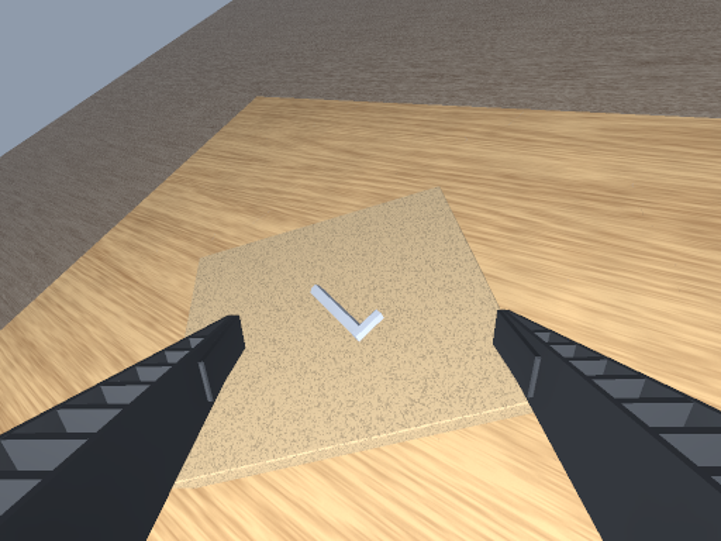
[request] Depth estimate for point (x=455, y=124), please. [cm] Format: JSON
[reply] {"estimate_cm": 35.2}
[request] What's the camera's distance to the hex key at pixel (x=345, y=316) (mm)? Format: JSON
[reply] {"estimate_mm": 199}
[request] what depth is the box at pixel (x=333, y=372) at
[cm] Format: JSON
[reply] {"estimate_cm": 18.8}
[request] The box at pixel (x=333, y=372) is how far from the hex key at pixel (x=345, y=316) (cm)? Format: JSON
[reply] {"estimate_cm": 3.5}
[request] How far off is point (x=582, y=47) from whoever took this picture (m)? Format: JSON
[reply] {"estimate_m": 1.740}
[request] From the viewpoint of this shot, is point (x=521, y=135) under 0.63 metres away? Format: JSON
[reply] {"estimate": true}
